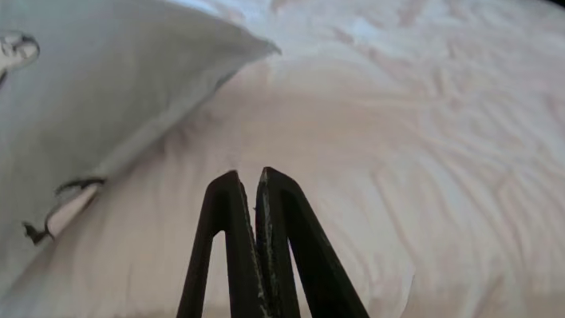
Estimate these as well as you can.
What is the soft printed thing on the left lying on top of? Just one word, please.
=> Sheet
Estimate the depth separation of the point at (x=397, y=40) relative to the point at (x=40, y=125). (Unit: cm)
=> 48.2 cm.
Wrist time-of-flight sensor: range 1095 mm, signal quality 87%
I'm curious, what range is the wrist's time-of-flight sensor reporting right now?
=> The time-of-flight sensor is reporting a range of 1095 mm.
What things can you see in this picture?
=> I can see a grey pillow with a printed design, a pale wrinkled sheet, and a dark gripper.
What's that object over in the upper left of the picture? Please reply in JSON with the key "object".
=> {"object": "grey pillow"}
